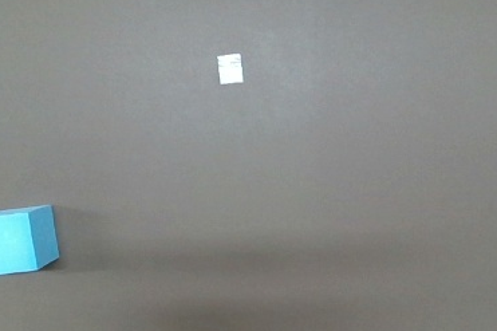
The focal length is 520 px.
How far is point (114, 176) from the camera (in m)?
0.558
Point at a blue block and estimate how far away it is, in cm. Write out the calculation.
Location: (14, 241)
Endpoints: (9, 210), (18, 271)
Apparent size = √((18 - 9)² + (271 - 210)²) = 62 px
Actual size ≈ 6.0 cm
Depth = focal length · actual size / apparent size = 520 · 6.0 / 62 = 50.3 cm
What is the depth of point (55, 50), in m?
0.544
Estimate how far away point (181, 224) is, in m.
0.562
